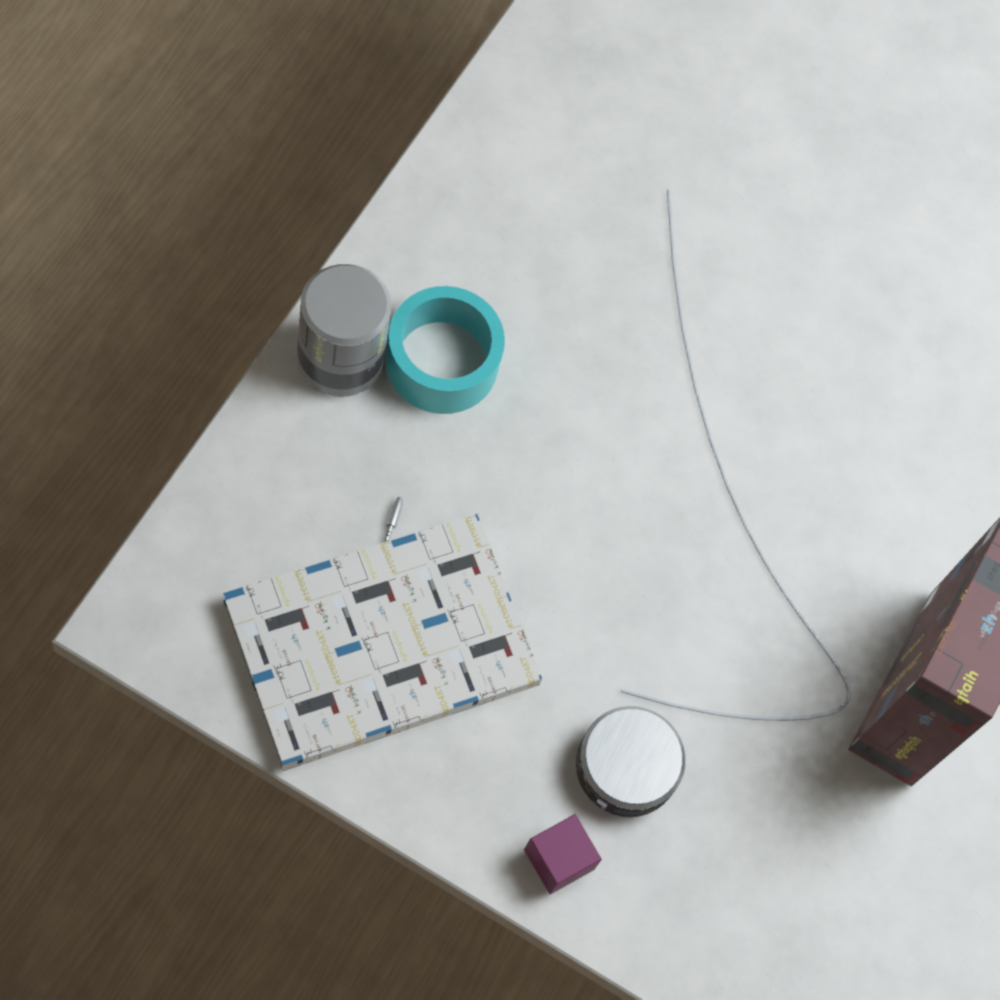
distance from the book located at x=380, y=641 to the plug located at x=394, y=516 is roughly eleven centimetres
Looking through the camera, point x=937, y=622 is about one hundred seventy centimetres away.
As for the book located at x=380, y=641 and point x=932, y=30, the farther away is point x=932, y=30.
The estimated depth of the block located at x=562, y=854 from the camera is one hundred seventy centimetres.
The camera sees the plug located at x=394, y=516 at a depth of one hundred eighty-two centimetres.
